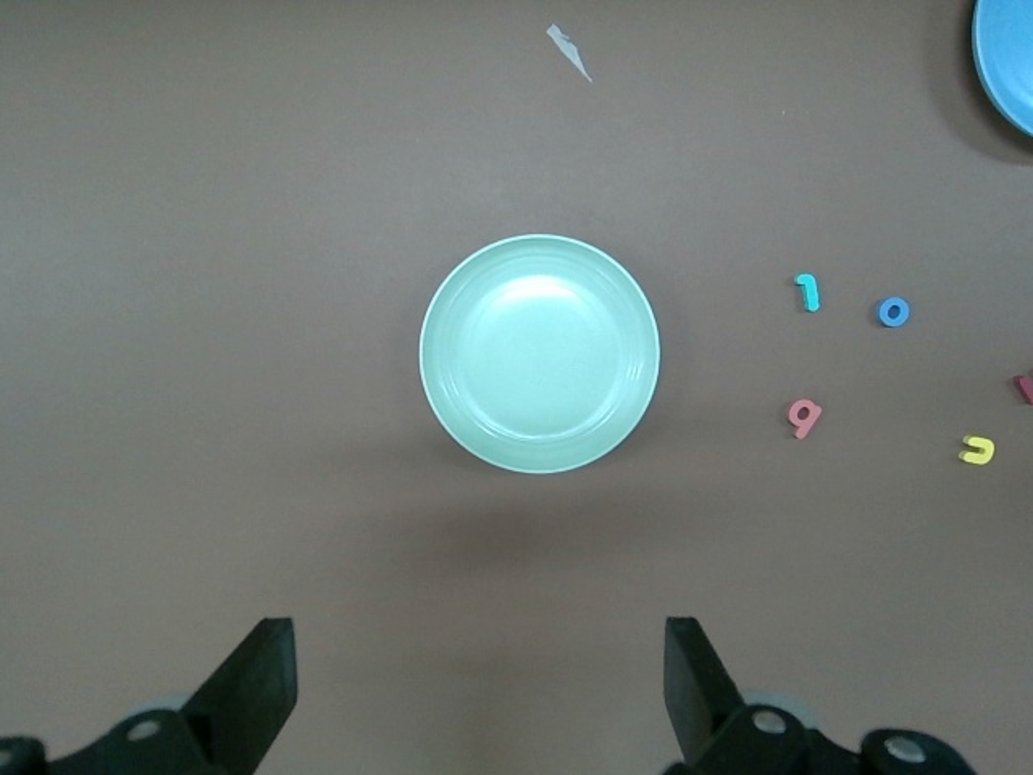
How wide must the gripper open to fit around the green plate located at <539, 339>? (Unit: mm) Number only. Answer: 197
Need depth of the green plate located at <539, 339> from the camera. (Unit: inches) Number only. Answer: 21.0
